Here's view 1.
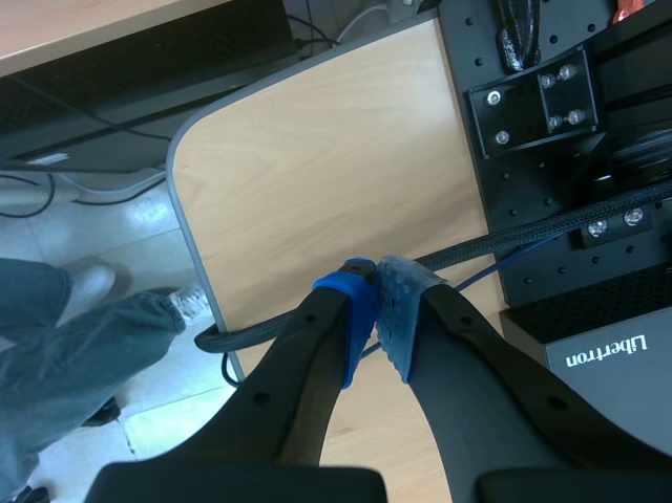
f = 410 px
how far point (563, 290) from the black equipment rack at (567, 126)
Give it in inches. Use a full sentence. The vector from point (563, 290) to the black equipment rack at (567, 126) has a length of 5.3 inches.
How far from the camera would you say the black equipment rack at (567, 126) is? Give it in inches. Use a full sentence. The image puts the black equipment rack at (567, 126) at a depth of 11.2 inches.
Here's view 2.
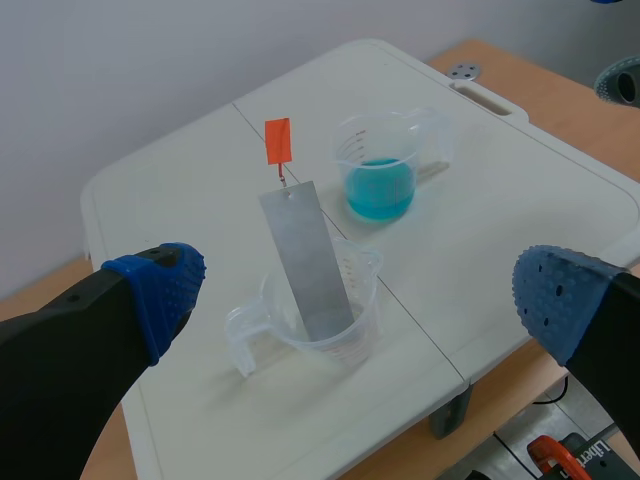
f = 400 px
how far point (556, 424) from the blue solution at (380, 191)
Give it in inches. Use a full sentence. Measured in 3D, the distance from point (556, 424) to the blue solution at (380, 191) is 34.7 inches.
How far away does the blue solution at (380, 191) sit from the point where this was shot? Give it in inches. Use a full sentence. The blue solution at (380, 191) has a depth from the camera of 16.5 inches.
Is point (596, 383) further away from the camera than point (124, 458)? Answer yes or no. no
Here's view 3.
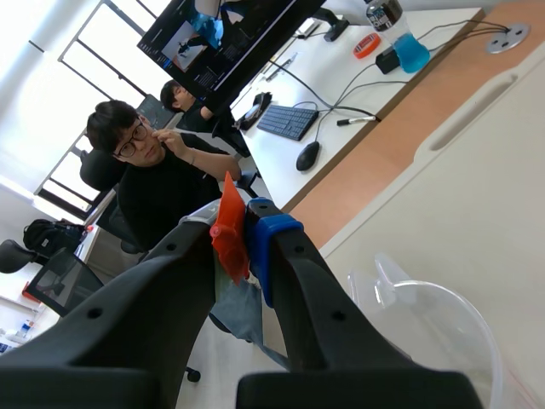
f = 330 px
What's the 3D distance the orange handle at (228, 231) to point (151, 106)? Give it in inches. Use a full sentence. As the crow flies, the orange handle at (228, 231) to point (151, 106) is 132.4 inches.
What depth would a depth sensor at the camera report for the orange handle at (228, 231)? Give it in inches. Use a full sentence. The depth at the orange handle at (228, 231) is 4.1 inches.
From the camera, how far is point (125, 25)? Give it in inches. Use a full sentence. The depth at point (125, 25) is 113.4 inches.
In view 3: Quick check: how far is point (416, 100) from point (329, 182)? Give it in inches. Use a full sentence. The straight-line distance between point (416, 100) and point (329, 182) is 10.7 inches.
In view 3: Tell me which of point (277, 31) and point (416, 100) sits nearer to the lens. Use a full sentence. Looking at point (277, 31) and point (416, 100), the camera sits closer to point (416, 100).
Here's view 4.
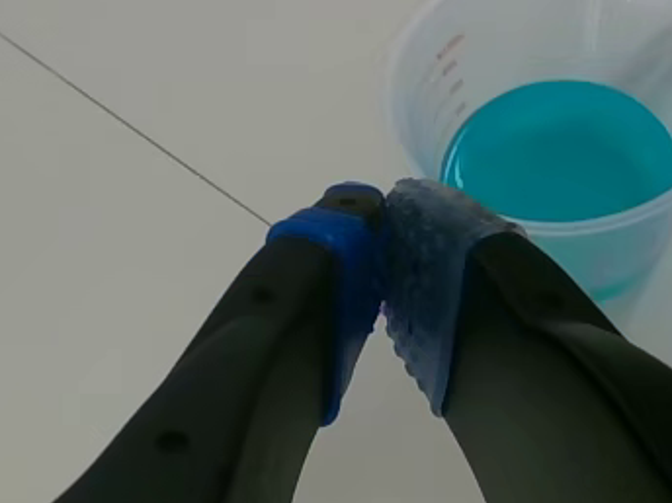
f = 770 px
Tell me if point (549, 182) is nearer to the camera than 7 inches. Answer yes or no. no
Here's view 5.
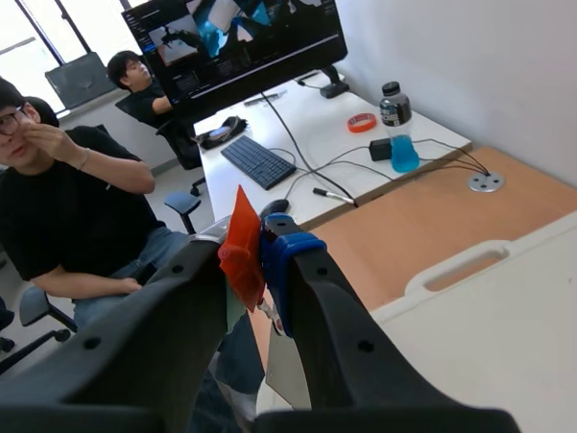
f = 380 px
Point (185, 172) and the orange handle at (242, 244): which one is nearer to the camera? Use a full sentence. Out of point (185, 172) and the orange handle at (242, 244), closest to the camera is the orange handle at (242, 244).
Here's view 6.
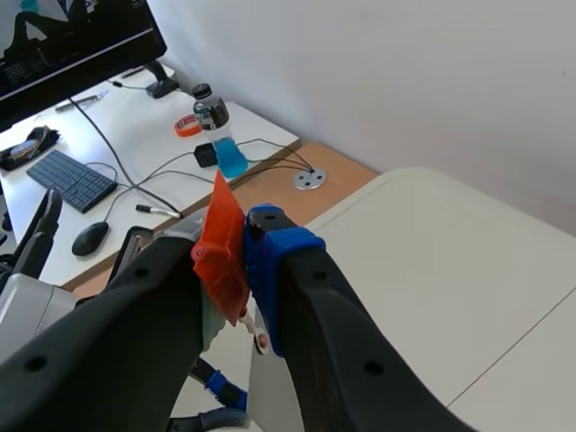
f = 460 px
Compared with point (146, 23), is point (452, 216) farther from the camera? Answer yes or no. no
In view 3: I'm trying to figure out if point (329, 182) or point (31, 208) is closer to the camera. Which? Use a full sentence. Of point (329, 182) and point (31, 208), the one in front from the camera's view is point (329, 182).
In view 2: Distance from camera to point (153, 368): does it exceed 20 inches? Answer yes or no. no
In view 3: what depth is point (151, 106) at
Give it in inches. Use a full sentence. From the lens, point (151, 106) is about 122.8 inches away.
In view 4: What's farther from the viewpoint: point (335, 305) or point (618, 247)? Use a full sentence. As for point (335, 305) and point (618, 247), the farther away is point (618, 247).
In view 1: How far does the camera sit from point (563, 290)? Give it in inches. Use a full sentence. Along the camera's viewing axis, point (563, 290) is 13.5 inches out.
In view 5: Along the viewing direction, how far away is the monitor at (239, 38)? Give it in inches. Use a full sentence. The depth at the monitor at (239, 38) is 45.4 inches.
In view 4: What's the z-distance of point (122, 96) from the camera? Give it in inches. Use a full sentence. Point (122, 96) is at a depth of 14.9 inches.
